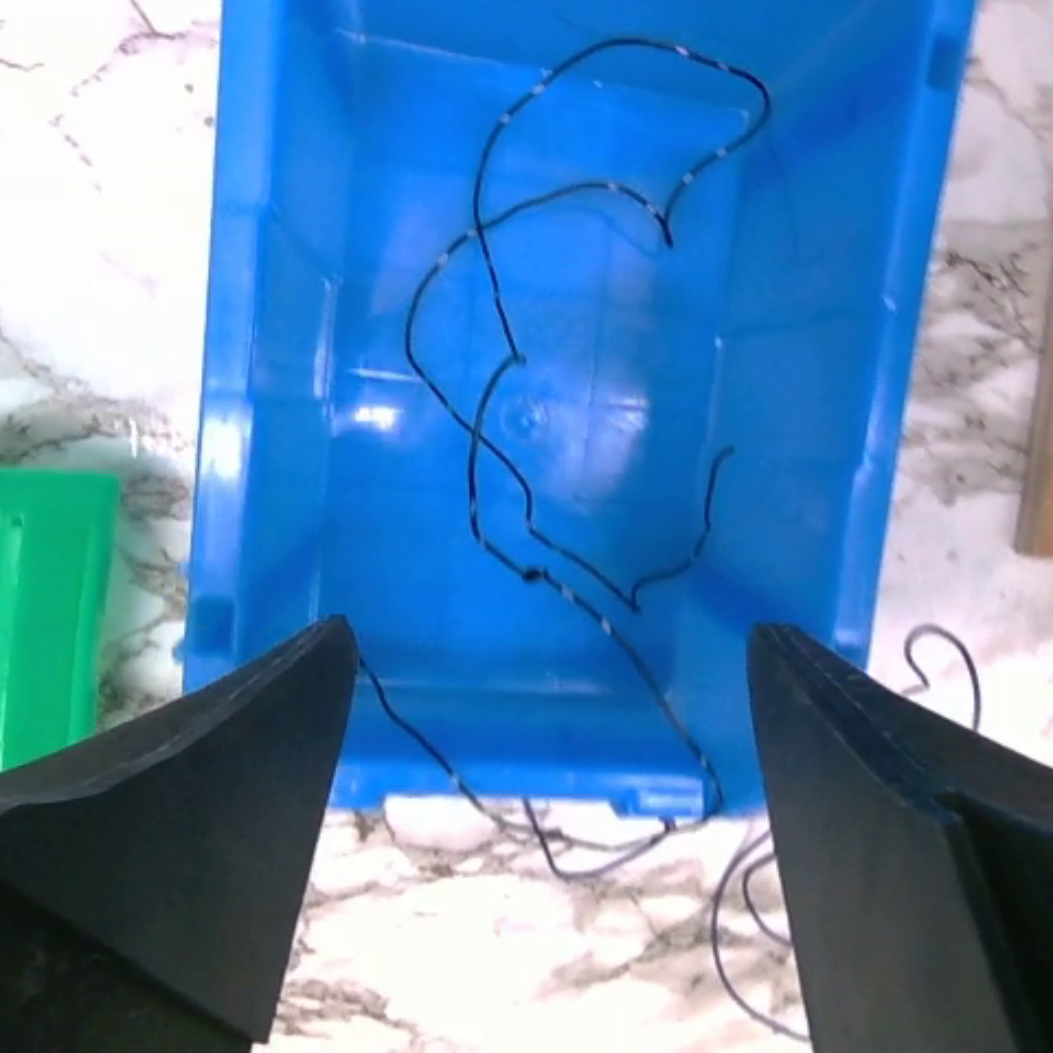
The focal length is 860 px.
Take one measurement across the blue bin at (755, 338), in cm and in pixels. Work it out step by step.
Real size ≈ 14.9 cm
Edges: (205, 371), (900, 413)
Size in the image = sqrt((900 - 205)^2 + (413 - 371)^2) = 696 px
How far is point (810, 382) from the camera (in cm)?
22.3
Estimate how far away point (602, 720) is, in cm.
28.9
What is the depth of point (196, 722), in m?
0.09
